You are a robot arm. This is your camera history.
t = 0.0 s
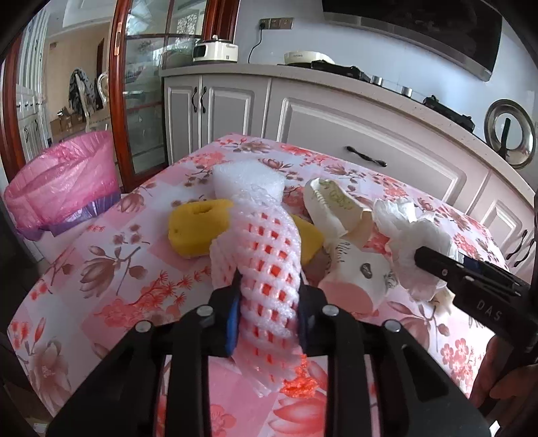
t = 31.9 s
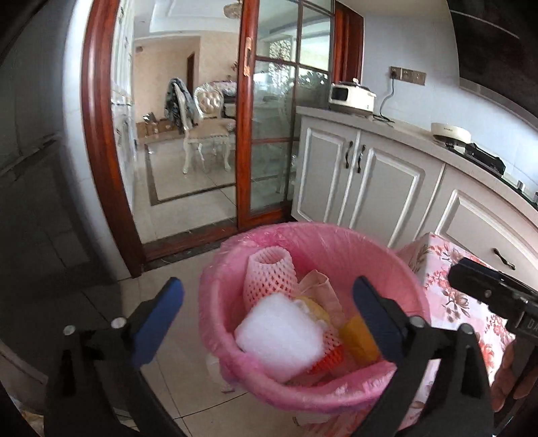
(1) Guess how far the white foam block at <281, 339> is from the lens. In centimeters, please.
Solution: 15.4
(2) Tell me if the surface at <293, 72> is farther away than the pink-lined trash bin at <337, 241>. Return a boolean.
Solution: true
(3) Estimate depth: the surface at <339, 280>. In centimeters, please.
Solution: 30.3
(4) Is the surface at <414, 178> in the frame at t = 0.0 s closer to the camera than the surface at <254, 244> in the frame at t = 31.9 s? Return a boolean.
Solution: false
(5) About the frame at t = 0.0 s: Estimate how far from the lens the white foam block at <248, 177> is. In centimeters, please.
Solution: 21.8
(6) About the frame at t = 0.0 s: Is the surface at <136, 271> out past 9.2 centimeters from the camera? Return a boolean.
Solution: true
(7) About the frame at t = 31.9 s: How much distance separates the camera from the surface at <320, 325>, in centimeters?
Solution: 19.6
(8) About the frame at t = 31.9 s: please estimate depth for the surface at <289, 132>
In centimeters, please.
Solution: 124.1
